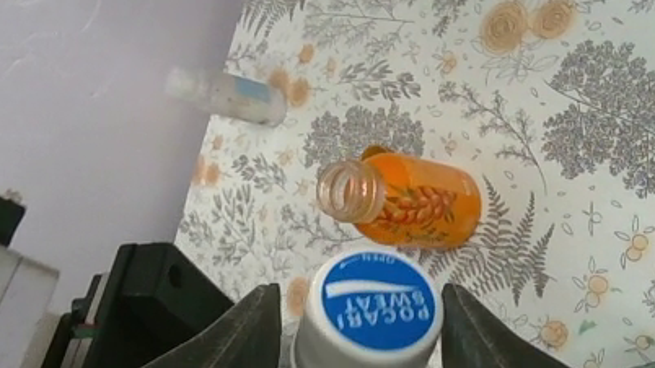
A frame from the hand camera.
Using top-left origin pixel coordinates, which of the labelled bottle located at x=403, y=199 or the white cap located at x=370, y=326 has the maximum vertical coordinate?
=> the white cap
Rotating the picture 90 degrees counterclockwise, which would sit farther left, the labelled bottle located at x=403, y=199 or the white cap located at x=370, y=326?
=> the labelled bottle
